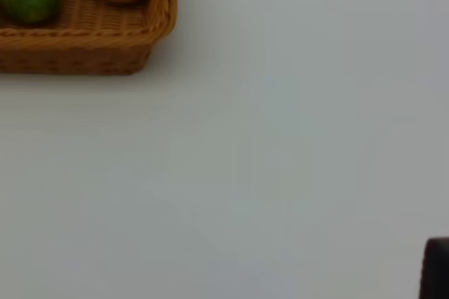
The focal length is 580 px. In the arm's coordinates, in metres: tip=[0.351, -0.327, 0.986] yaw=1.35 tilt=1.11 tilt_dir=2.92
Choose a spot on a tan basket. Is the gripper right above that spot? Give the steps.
Tan basket: pixel (23, 49)
Where the gripper would land: below the picture
Error right in the picture ≈ -0.119 m
Error up in the picture ≈ 0.303 m
Picture right, in the arm's axes = (cos(yaw), sin(yaw)) = (cos(1.35), sin(1.35)) = (0.219, 0.976)
Picture up, in the arm's axes = (-sin(yaw), cos(yaw)) = (-0.976, 0.219)
Move = error right × picture right + error up × picture up = -0.119 × (0.219, 0.976) + 0.303 × (-0.976, 0.219) = (-0.322, -0.050) m
Target = tip + move = (0.351, -0.327) + (-0.322, -0.050) = (0.029, -0.377) m
Distance to move = √((-0.322)² + (-0.050)²) = 0.326 m
Lined up (within 0.02 m)? 0.326 ≥ 0.02, so no
